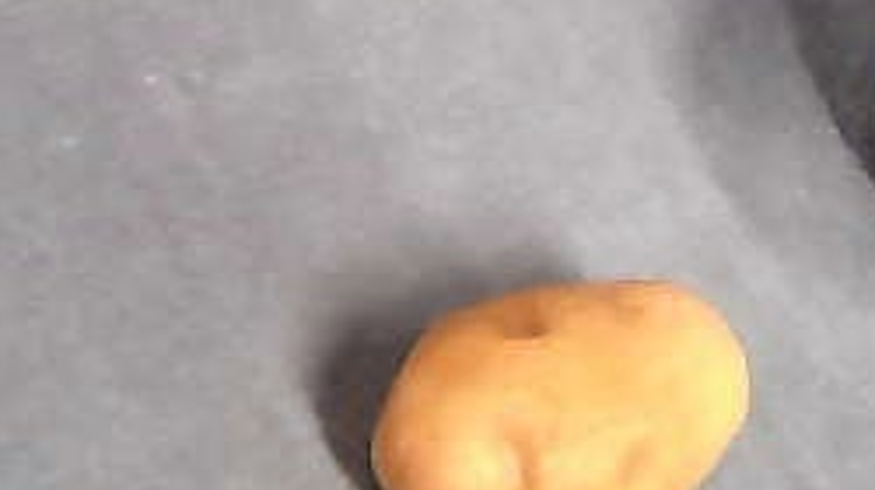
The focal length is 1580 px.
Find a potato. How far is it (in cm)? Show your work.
Pixel: (551, 411)
Endpoints: (381, 424), (747, 403)
Size in the image = sqrt((747 - 381)**2 + (424 - 403)**2) = 367 px
Real size ~ 8.7 cm
Depth = focal length * real size / size in the image = 1580 * 8.7 / 367 = 37.5 cm
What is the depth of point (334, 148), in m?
0.411
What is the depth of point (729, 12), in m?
0.493
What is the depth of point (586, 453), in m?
0.350
